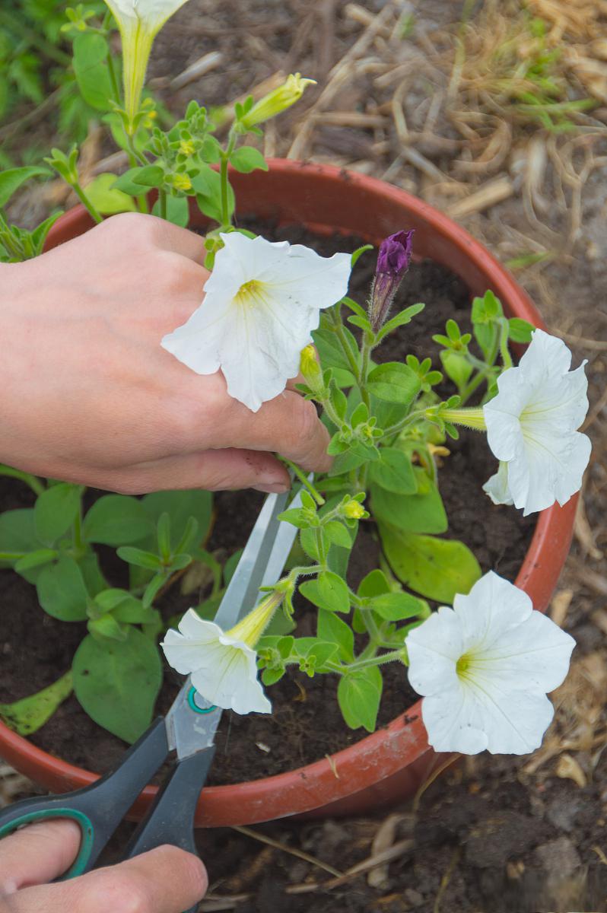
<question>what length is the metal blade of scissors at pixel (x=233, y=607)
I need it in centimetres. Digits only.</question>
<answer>12</answer>
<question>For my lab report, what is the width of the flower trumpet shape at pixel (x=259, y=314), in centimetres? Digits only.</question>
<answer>6</answer>
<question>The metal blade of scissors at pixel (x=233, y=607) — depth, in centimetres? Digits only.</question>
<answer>58</answer>
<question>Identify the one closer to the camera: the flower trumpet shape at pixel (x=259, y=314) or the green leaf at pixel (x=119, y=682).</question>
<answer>flower trumpet shape</answer>
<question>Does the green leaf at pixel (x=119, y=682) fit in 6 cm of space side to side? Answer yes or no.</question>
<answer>yes</answer>
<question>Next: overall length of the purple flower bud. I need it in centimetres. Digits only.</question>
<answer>4</answer>
